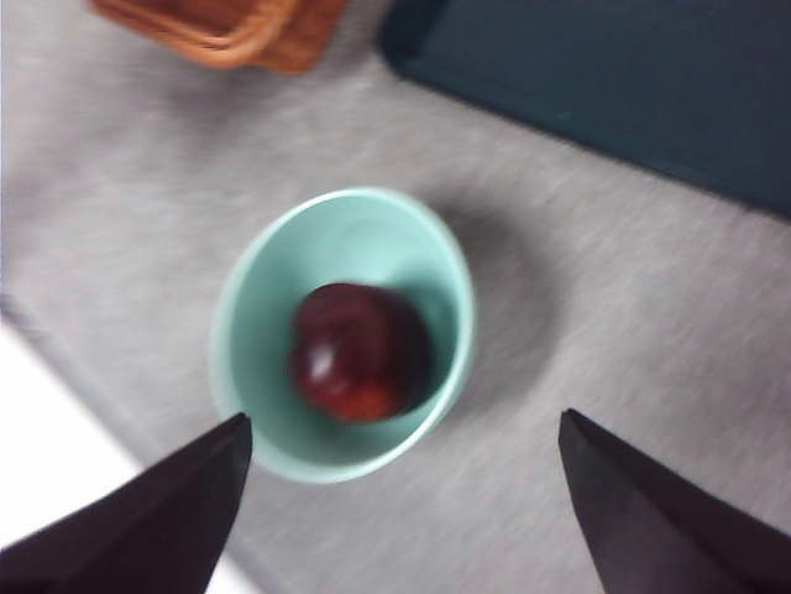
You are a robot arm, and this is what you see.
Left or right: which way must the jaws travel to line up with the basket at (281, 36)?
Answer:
left
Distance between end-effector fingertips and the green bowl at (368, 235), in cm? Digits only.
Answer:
15.6
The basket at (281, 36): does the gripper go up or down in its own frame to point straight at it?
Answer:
up
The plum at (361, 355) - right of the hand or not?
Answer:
No.
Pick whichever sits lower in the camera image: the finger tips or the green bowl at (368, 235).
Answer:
The finger tips.
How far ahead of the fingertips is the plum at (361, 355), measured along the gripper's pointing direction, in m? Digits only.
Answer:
0.095
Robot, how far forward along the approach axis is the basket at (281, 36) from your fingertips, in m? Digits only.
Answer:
0.229
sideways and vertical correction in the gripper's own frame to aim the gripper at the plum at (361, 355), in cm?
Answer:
1.8 left, 3.1 down
